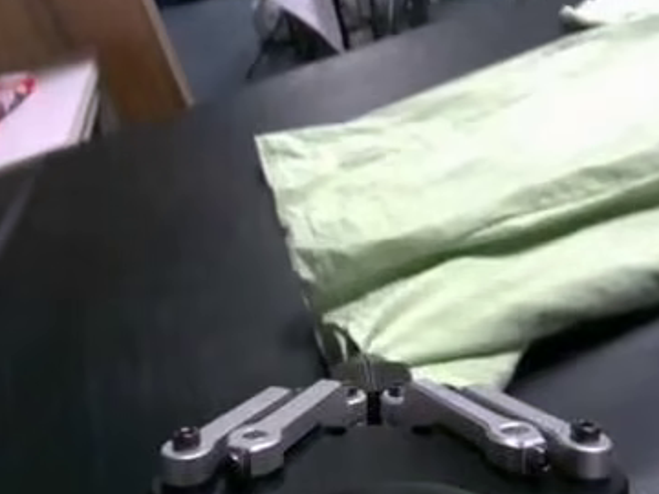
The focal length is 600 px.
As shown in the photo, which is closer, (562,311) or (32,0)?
(562,311)

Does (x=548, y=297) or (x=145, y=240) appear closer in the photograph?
(x=548, y=297)

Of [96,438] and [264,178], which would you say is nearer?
[96,438]

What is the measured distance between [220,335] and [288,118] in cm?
29.1

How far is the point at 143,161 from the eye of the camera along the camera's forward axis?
0.56m

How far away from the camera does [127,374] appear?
320mm

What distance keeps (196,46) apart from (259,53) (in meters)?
0.97

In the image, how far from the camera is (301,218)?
1.228 feet

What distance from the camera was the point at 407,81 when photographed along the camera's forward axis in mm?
561

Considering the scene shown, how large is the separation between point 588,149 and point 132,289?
0.960 feet

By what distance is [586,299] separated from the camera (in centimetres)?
26.2

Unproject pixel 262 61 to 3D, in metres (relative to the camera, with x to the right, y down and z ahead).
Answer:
(-0.403, -1.123, 3.605)

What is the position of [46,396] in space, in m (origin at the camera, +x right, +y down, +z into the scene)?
(-0.149, 0.078, 0.322)

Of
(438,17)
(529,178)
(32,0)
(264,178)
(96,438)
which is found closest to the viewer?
(96,438)

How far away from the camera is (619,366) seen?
0.797 feet

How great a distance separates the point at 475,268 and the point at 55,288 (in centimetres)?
28.6

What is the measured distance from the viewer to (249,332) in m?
0.32

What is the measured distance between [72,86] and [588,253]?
868 mm

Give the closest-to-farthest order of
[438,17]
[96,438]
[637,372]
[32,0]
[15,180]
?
[637,372] → [96,438] → [15,180] → [32,0] → [438,17]

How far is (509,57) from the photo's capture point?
548mm

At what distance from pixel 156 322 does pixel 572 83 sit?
338 millimetres

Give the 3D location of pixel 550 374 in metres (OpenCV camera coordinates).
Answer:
(0.092, 0.053, 0.249)

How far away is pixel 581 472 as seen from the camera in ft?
0.51
